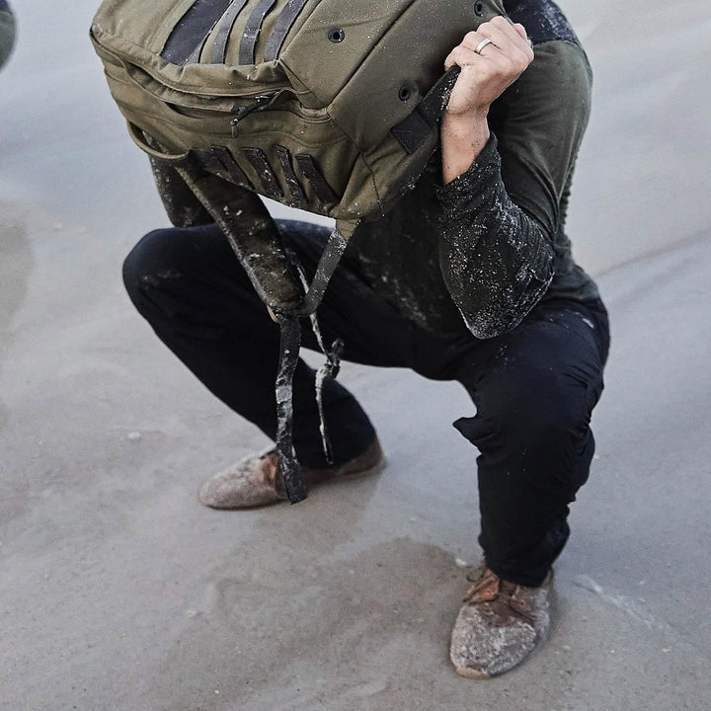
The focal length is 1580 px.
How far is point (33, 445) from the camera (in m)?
2.46
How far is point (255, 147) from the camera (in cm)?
183.2
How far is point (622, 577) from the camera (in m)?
2.09
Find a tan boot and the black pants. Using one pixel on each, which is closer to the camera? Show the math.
Tan boot: pixel (271, 479), depth ≈ 230.6 cm
Black pants: pixel (496, 375), depth ≈ 193.7 cm
Depths: 193.7 < 230.6
Closer to the camera: black pants
